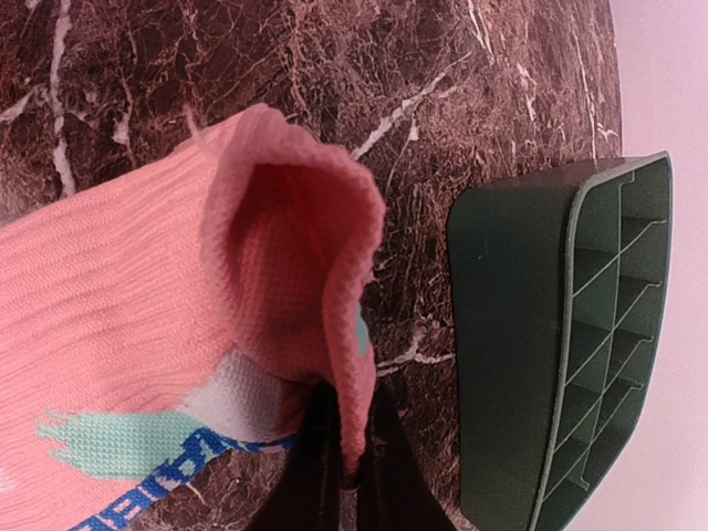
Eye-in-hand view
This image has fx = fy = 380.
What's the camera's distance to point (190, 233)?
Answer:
71 millimeters
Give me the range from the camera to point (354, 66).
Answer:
164 millimeters
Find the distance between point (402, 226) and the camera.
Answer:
193 millimeters
